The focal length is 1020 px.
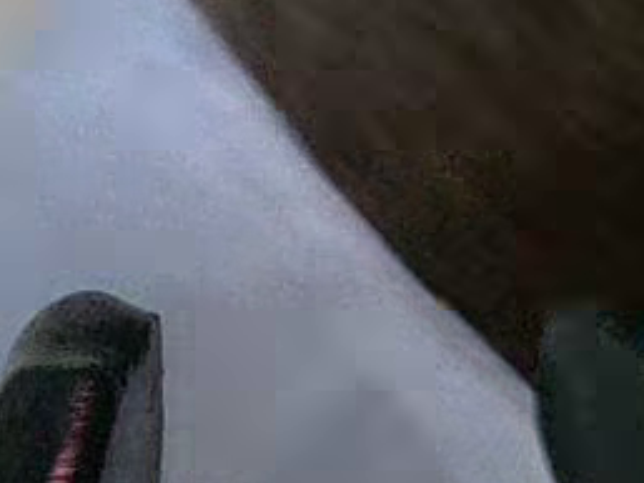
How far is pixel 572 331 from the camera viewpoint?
107 mm

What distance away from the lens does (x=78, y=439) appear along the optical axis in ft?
0.237

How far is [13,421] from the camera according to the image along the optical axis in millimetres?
73

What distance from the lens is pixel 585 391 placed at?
9.7cm
